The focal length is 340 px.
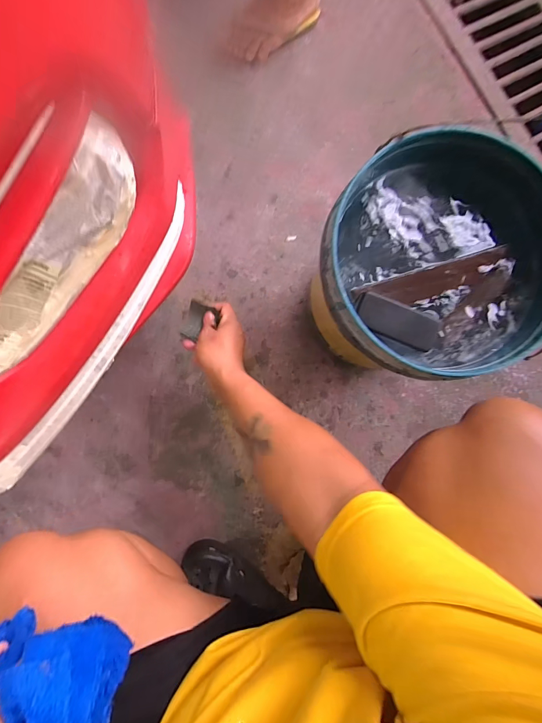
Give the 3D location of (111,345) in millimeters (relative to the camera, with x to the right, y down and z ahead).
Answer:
(-233, -23, 495)

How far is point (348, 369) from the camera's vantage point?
717mm

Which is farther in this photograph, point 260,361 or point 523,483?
point 260,361

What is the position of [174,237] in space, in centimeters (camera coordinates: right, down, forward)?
(-14.3, -18.5, 50.6)

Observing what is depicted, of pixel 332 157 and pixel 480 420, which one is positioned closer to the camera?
pixel 480 420

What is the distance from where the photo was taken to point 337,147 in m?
0.769

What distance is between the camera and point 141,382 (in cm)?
68.9

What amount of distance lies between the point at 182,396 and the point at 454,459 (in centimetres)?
50.5

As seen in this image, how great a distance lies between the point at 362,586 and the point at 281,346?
51.3cm

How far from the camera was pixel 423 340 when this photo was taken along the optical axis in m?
0.447

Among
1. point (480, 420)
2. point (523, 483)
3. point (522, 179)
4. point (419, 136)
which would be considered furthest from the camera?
point (522, 179)

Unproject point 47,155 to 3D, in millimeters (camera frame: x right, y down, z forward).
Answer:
(-176, -163, 269)

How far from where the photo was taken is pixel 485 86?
2.703 feet

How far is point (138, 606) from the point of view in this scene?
37.9 cm

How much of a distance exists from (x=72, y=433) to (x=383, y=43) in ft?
3.654

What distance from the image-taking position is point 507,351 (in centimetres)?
44.3

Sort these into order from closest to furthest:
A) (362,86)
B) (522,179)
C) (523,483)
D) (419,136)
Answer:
(523,483) < (419,136) < (522,179) < (362,86)

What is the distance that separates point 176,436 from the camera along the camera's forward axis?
0.693 meters

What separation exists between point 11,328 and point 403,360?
45.1cm

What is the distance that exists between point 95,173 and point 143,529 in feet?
2.080

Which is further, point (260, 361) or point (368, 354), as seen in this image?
point (260, 361)

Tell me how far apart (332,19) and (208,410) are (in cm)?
92.8

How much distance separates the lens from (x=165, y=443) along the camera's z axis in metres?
0.691
